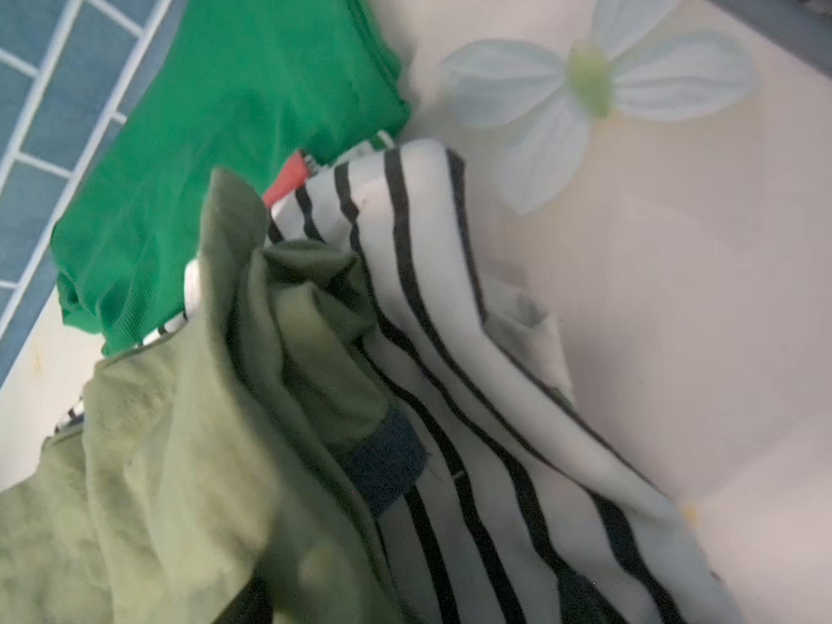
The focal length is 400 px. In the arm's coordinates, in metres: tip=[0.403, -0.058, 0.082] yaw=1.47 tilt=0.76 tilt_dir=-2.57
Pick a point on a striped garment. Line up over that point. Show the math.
Striped garment: pixel (533, 539)
Spot straight below the gripper: (506, 520)
Gap right in the image ≈ 0.022 m
Gap up in the image ≈ 0.008 m, after correcting for the viewing angle (in raw pixels, the point is below the landing spot)
Image right, in the arm's axes = (cos(yaw), sin(yaw)) = (cos(1.47), sin(1.47)) = (0.101, 0.995)
Image up, in the arm's axes = (-sin(yaw), cos(yaw)) = (-0.995, 0.101)
Move = gap right · image right + gap up · image up = 0.022 · (0.101, 0.995) + 0.008 · (-0.995, 0.101) = (-0.006, 0.023) m
Goal = tip + move = (0.403, -0.058) + (-0.006, 0.023) = (0.397, -0.035) m
Distance to move = √((-0.006)² + 0.023²) = 0.024 m
Lined up before moving (within 0.02 m)? 0.024 ≥ 0.02, so no
